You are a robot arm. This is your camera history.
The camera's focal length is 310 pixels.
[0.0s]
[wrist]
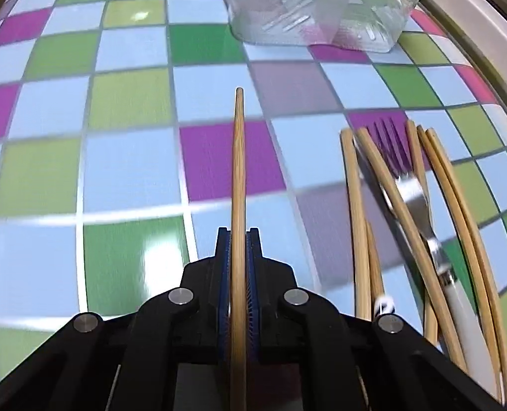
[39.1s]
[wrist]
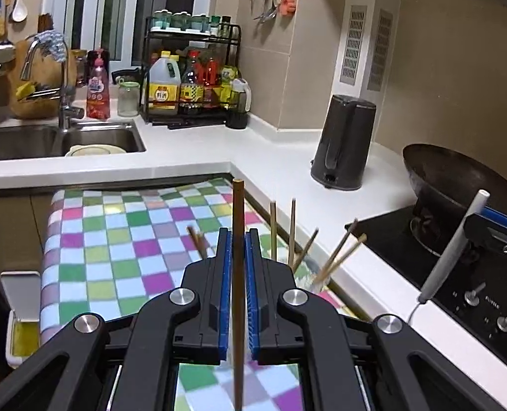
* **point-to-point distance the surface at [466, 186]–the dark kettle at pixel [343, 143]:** 14.3 inches.
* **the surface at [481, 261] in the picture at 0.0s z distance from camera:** 5.7 inches.
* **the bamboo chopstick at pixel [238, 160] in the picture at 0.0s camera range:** 5.8 inches.
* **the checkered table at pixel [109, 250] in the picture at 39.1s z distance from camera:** 21.7 inches.
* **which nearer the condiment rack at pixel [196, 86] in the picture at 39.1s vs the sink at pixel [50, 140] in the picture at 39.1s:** The sink.
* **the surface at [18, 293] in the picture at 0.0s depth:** 4.0 inches.
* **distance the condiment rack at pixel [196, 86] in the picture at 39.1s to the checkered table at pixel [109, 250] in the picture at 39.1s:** 32.4 inches.
